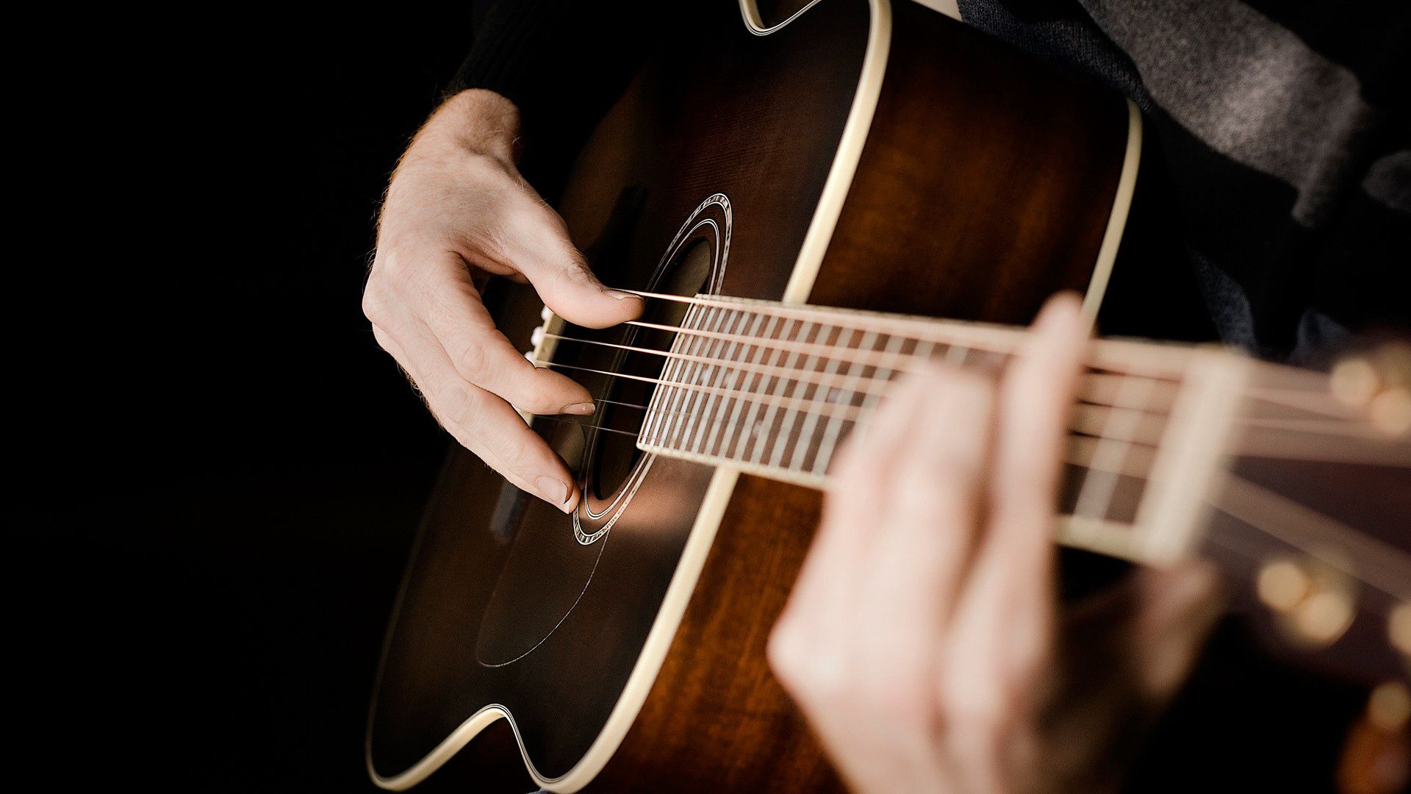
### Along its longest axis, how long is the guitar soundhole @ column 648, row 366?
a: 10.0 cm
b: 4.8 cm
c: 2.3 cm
a

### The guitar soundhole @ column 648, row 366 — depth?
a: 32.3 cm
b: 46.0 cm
a

